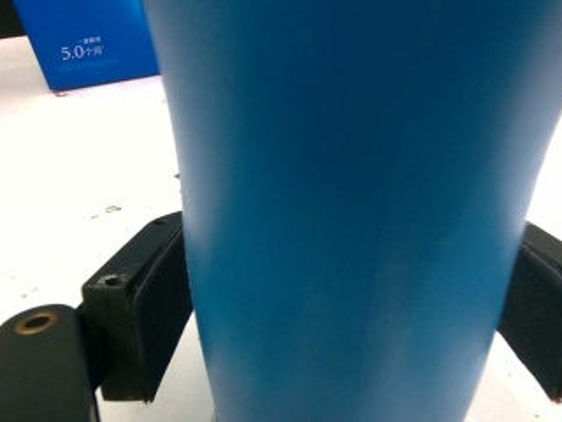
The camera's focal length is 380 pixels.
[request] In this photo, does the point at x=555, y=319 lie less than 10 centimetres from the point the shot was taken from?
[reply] yes
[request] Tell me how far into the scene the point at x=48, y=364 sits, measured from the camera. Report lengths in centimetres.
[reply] 5.4 centimetres
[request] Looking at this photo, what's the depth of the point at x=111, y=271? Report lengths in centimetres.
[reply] 7.1 centimetres
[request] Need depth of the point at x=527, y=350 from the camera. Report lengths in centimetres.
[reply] 7.8 centimetres
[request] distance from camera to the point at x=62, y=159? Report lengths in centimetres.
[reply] 25.6 centimetres
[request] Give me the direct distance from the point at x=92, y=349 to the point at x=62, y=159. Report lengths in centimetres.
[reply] 22.9 centimetres
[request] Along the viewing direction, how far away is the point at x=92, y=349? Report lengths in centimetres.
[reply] 6.5 centimetres
